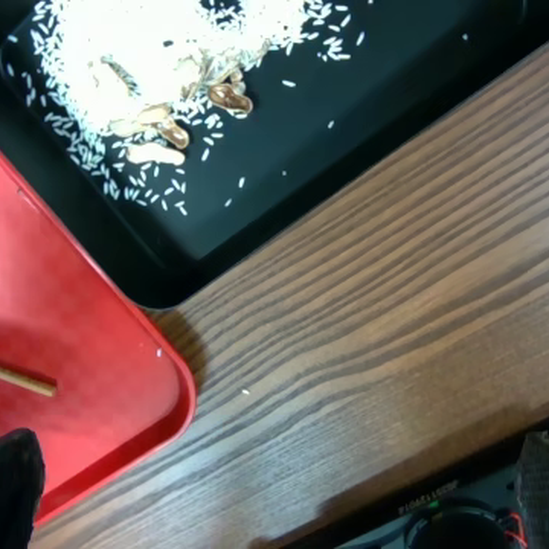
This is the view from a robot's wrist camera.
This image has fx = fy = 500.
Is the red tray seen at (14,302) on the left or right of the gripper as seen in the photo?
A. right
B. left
B. left
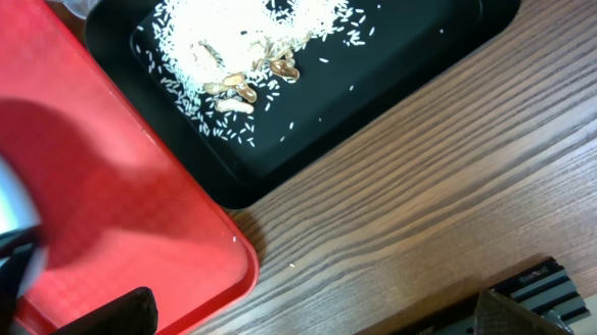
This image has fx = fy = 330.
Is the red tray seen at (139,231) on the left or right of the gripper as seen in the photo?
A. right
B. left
B. left
